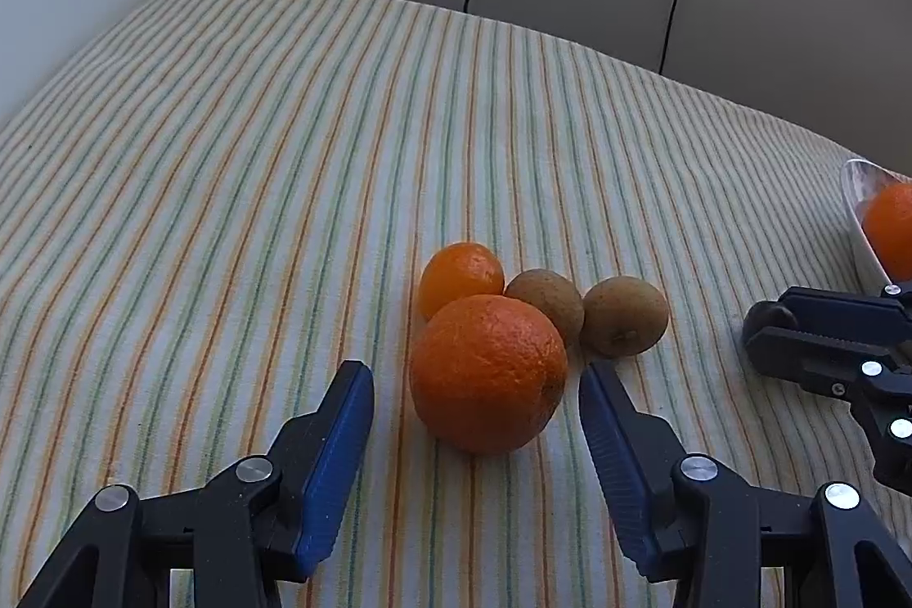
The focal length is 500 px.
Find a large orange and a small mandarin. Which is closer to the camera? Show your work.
Large orange: pixel (487, 382), depth ≈ 10.4 cm
Small mandarin: pixel (460, 274), depth ≈ 13.9 cm
Comparison: 10.4 < 13.9
Answer: large orange
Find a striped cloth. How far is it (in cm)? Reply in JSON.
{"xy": [199, 190], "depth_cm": 15.4}
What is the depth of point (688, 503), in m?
0.07
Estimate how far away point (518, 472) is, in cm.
11.9
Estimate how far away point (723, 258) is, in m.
0.20
